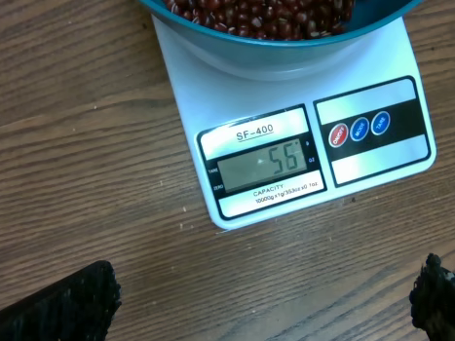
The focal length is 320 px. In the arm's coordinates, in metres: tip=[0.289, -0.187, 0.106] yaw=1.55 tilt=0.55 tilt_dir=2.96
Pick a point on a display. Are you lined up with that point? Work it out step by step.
Display: pixel (273, 162)
Going straight down, the gripper lands at: (254, 233)
Gap right in the picture ≈ 0.010 m
Gap up in the picture ≈ 0.045 m
Picture right, in the arm's axes = (cos(yaw), sin(yaw)) = (cos(1.55), sin(1.55)) = (0.021, 1.000)
Picture up, in the arm's axes = (-sin(yaw), cos(yaw)) = (-1.000, 0.021)
Move = gap right · picture right + gap up · picture up = 0.010 · (0.021, 1.000) + 0.045 · (-1.000, 0.021) = (-0.045, 0.011) m
Goal = tip + move = (0.289, -0.187) + (-0.045, 0.011) = (0.244, -0.176) m
Distance to move = √((-0.045)² + 0.011²) = 0.046 m
Lined up (within 0.02 m)? 0.046 ≥ 0.02, so no
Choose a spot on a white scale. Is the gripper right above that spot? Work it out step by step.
White scale: pixel (303, 139)
Going straight down, the gripper lands at: (254, 233)
Gap right in the picture ≈ 0.029 m
Gap up in the picture ≈ 0.060 m
Picture right, in the arm's axes = (cos(yaw), sin(yaw)) = (cos(1.55), sin(1.55)) = (0.021, 1.000)
Picture up, in the arm's axes = (-sin(yaw), cos(yaw)) = (-1.000, 0.021)
Move = gap right · picture right + gap up · picture up = 0.029 · (0.021, 1.000) + 0.060 · (-1.000, 0.021) = (-0.059, 0.030) m
Goal = tip + move = (0.289, -0.187) + (-0.059, 0.030) = (0.230, -0.157) m
Distance to move = √((-0.059)² + 0.030²) = 0.066 m
Lined up (within 0.02 m)? 0.066 ≥ 0.02, so no
